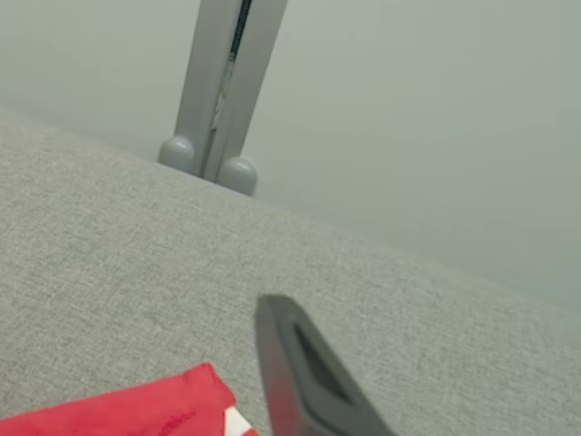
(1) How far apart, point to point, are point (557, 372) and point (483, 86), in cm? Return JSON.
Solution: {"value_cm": 33.3}
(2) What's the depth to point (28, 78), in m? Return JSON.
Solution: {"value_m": 0.713}
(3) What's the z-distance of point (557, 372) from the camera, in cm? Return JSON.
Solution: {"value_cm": 35.5}
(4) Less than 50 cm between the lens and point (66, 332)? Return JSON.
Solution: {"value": true}
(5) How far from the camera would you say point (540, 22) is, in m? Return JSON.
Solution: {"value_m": 0.598}
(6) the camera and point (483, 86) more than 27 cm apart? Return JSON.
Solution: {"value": true}
